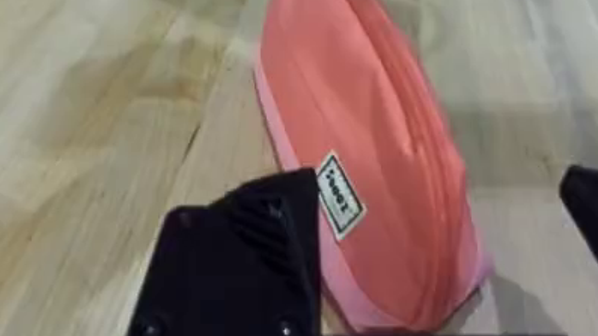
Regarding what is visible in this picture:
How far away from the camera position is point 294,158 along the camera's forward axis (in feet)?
0.941

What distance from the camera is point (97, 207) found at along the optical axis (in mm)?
287

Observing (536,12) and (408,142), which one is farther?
(536,12)

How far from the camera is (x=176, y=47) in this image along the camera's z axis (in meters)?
0.381

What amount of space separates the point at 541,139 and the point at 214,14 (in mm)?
248

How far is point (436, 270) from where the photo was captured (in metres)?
0.214

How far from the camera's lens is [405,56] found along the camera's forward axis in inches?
9.06

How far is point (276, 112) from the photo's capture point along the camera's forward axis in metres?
0.310

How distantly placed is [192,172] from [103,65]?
0.381 feet

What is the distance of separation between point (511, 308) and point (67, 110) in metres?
0.271

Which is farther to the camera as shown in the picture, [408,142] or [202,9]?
[202,9]

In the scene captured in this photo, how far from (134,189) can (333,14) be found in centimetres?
13.9

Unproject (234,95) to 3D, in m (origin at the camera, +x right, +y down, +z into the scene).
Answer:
(-0.041, -0.046, 0.351)

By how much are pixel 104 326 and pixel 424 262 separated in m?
0.140

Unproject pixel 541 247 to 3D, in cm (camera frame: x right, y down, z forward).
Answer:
(12.6, 4.1, 28.2)

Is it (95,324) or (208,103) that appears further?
(208,103)

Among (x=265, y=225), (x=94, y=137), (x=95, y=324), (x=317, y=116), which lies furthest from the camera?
(x=94, y=137)

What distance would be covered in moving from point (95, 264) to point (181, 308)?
0.147 m

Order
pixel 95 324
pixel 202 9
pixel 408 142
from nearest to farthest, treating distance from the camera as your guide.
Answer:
pixel 408 142 < pixel 95 324 < pixel 202 9

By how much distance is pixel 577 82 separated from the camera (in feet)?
1.240

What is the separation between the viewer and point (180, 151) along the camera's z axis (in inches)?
12.41

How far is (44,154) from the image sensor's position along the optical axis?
1.017ft

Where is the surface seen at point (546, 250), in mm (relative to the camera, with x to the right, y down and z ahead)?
(127, 43, 281)
